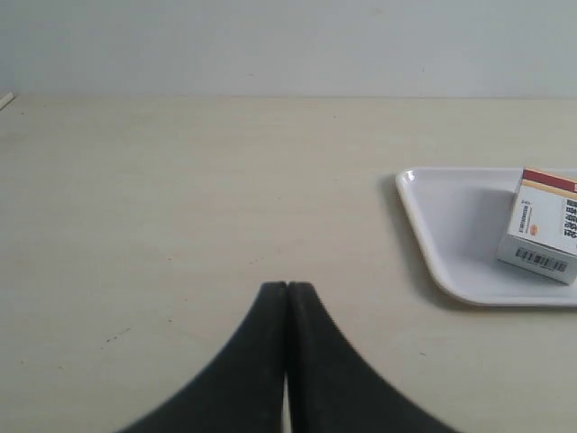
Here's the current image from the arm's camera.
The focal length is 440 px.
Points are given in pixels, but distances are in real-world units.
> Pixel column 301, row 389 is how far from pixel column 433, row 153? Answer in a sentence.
Pixel column 301, row 389 lies at a distance from pixel column 433, row 153 of about 499 mm.
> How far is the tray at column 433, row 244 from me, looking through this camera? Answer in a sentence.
The distance from the camera to the tray at column 433, row 244 is 396 mm.
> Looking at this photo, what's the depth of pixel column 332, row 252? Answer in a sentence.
Along the camera's viewing axis, pixel column 332, row 252 is 388 mm out.
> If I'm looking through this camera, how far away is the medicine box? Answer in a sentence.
The distance between the camera and the medicine box comes out to 372 mm.
